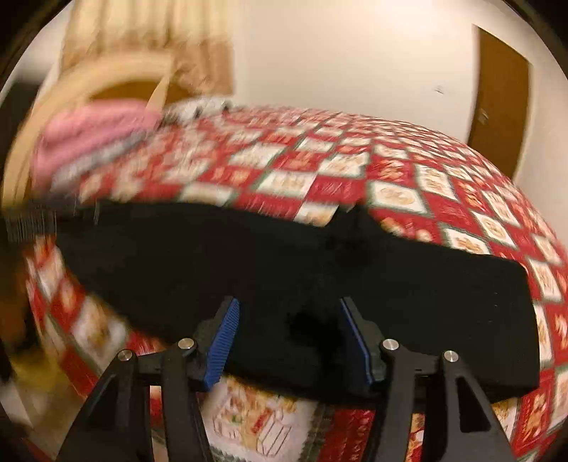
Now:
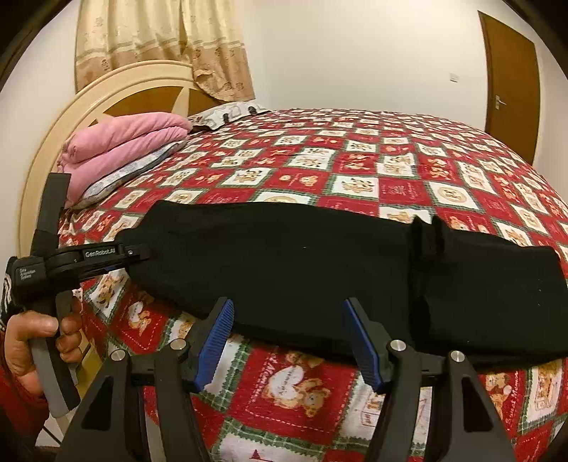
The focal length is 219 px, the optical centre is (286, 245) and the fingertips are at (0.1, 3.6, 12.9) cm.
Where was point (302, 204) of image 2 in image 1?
[220, 199]
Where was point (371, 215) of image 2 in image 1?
[288, 211]
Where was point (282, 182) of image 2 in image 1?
[213, 176]
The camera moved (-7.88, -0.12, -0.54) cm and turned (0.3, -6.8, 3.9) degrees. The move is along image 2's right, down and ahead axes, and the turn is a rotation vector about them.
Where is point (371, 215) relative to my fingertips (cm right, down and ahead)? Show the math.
In image 1: (288, 211)
Lens distortion: too large to triangulate
Estimated depth ≈ 26.7 cm
Right of the camera ≈ 11.1 cm
Down from the camera ≈ -3.9 cm
Offset = (right, down, depth) - fingertips = (11.1, -3.9, 26.7) - (0.1, 3.6, 12.9) = (11.0, -7.5, 13.8) cm
Would closing now pinch that exact spot? no
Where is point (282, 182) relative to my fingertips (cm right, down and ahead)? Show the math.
In image 1: (213, 176)
Lens distortion: too large to triangulate
Estimated depth ≈ 35.1 cm
Right of the camera ≈ -0.7 cm
Down from the camera ≈ -10.3 cm
Offset = (right, down, depth) - fingertips = (-0.7, -10.3, 35.1) - (0.1, 3.6, 12.9) = (-0.8, -13.9, 22.2) cm
Would closing now pinch that exact spot? no
